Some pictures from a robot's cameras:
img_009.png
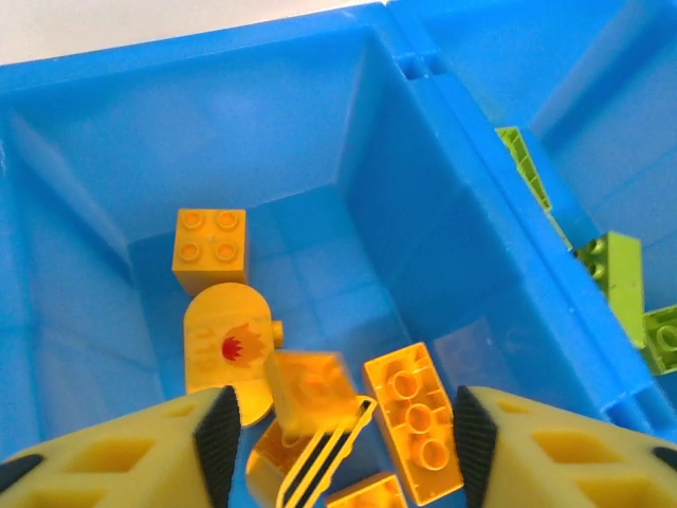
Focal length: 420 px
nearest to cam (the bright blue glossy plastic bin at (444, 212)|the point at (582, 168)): The bright blue glossy plastic bin at (444, 212)
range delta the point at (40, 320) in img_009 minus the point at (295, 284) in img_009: -120 mm
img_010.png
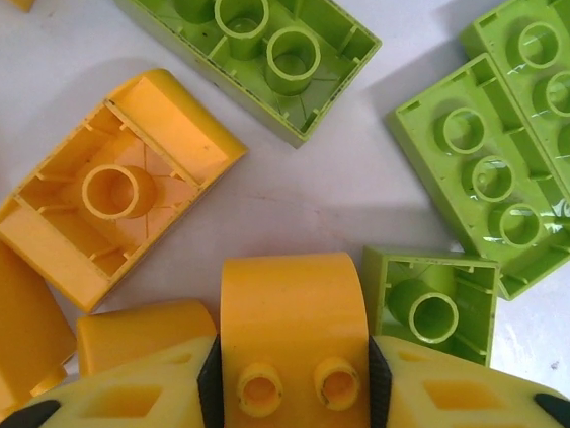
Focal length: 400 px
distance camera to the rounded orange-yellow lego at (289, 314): 85 mm
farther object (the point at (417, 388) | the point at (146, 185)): The point at (146, 185)
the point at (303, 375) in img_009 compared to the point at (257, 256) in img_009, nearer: The point at (303, 375) in img_009
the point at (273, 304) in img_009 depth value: 223 mm
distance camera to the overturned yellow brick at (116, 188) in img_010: 101 mm
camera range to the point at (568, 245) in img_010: 115 mm
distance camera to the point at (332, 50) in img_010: 113 mm
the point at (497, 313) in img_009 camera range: 146 mm
